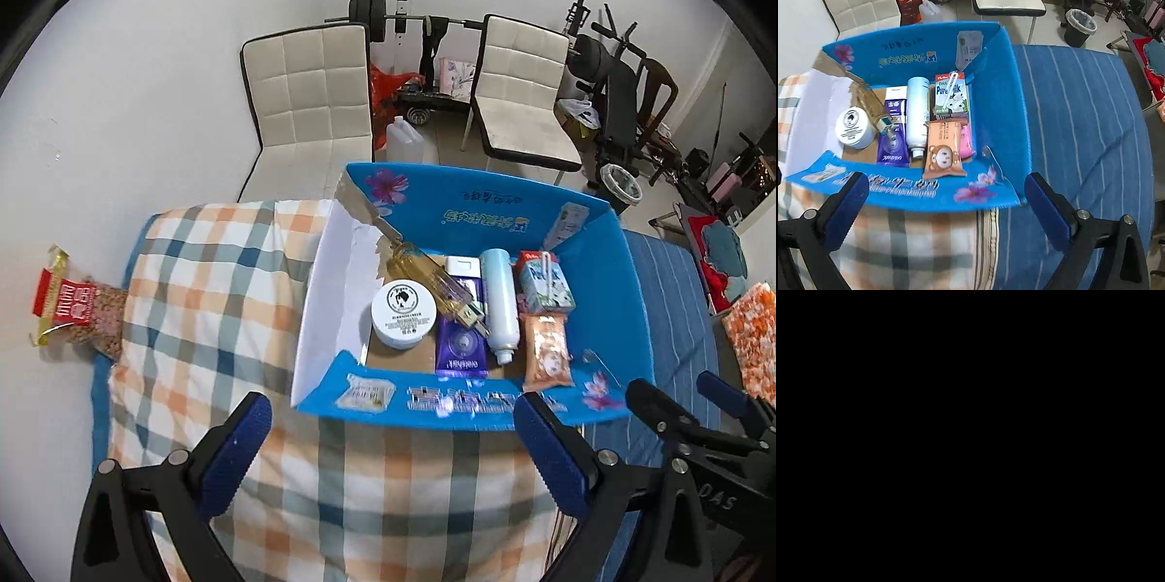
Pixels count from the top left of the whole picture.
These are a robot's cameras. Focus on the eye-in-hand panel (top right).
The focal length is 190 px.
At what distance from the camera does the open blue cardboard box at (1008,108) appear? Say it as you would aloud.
ten inches
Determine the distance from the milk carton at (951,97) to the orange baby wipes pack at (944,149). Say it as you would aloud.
three inches
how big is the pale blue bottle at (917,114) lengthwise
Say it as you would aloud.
six inches
